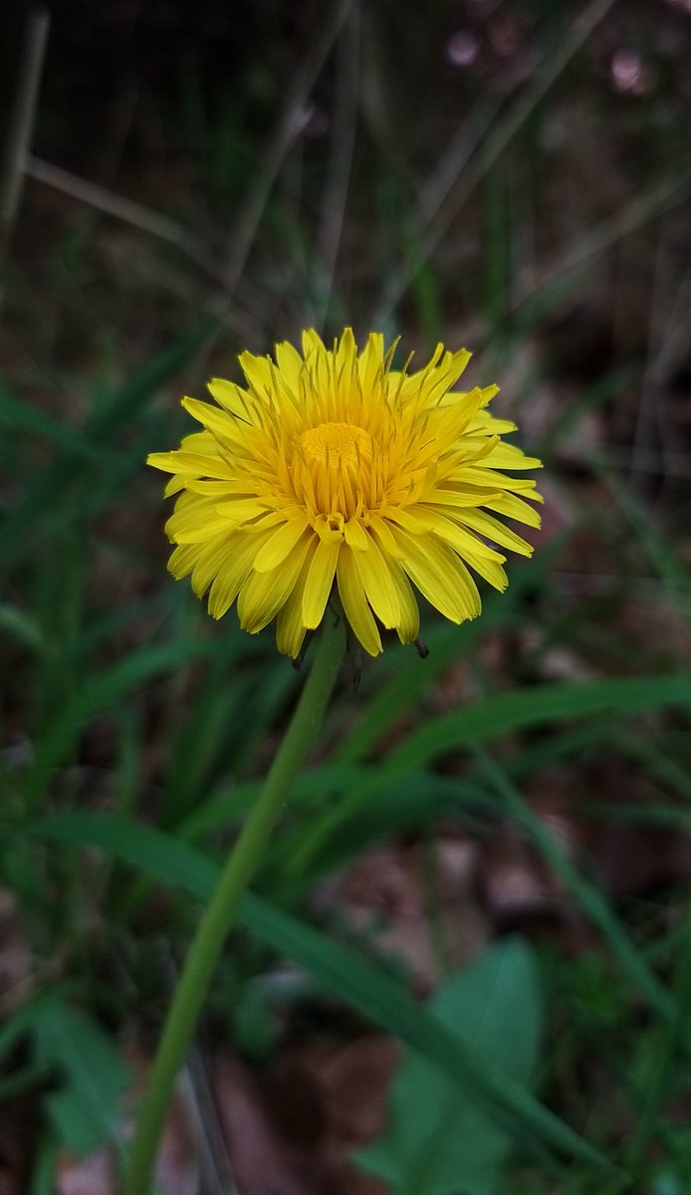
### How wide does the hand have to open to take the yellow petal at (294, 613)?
0.2 centimeters

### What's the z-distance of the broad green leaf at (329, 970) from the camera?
16.2 centimeters

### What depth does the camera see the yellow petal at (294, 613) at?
13.9 centimeters

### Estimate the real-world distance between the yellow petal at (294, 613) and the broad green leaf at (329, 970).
4.9 centimeters

